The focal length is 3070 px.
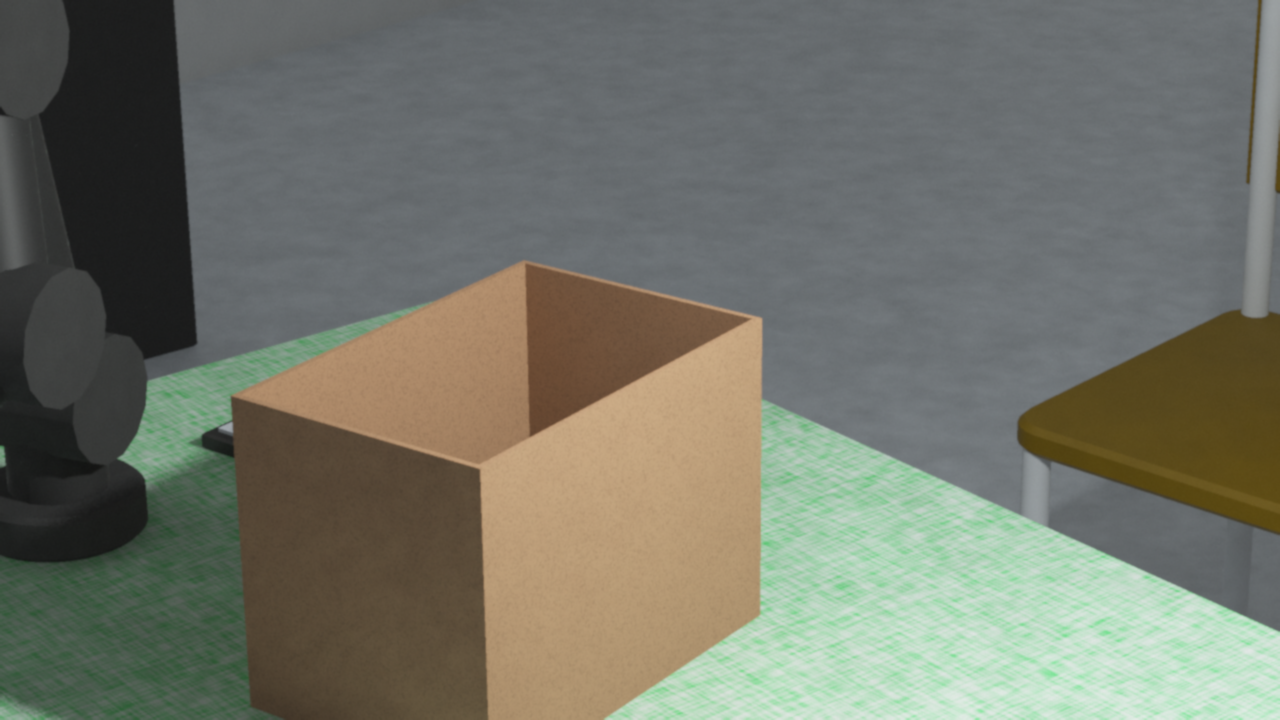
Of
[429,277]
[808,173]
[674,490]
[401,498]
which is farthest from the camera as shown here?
[808,173]

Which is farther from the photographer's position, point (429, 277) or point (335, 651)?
point (429, 277)

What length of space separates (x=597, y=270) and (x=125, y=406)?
2.451 meters

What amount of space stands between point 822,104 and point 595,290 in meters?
3.357

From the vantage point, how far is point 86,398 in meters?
2.177

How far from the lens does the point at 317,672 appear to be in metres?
1.958

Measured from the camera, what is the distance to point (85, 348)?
206.8cm

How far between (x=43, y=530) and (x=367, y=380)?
0.320 m

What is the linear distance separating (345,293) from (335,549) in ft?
8.787

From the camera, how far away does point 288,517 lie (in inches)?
75.94

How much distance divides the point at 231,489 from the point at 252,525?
1.258 ft

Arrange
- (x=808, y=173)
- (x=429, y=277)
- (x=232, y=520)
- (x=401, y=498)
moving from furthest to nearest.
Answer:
(x=808, y=173) → (x=429, y=277) → (x=232, y=520) → (x=401, y=498)

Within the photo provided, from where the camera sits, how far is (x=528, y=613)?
1890mm

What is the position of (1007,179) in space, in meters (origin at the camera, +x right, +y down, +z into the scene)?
(0.602, -0.296, 5.032)

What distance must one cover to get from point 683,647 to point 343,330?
0.687 metres

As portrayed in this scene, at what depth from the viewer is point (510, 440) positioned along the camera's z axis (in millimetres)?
2176

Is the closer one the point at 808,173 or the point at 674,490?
the point at 674,490

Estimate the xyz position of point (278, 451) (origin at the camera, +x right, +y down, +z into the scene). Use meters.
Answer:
(-0.225, 0.057, 1.915)

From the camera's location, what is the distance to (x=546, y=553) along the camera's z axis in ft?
6.208

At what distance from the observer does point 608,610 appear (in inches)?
77.30

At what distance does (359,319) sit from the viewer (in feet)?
14.664

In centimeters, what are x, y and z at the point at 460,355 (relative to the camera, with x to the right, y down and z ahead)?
(-12.3, -0.3, 210.6)

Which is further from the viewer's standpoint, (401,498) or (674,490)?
(674,490)
